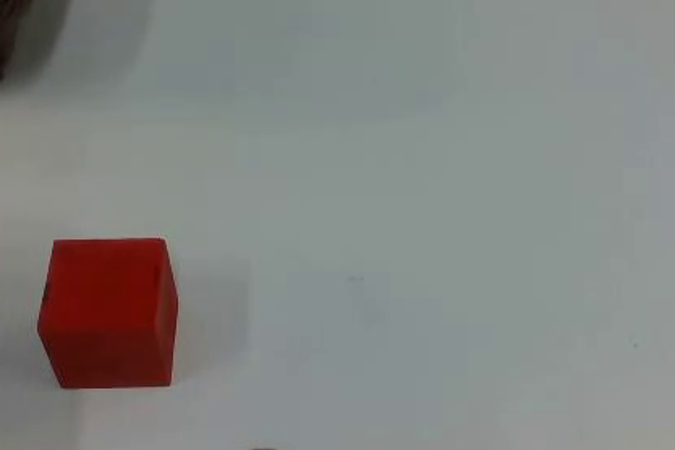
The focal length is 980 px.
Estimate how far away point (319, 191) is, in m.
0.521
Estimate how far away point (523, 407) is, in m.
0.435
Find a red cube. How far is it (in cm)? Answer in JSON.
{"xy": [110, 314], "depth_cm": 40.6}
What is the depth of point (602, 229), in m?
0.502
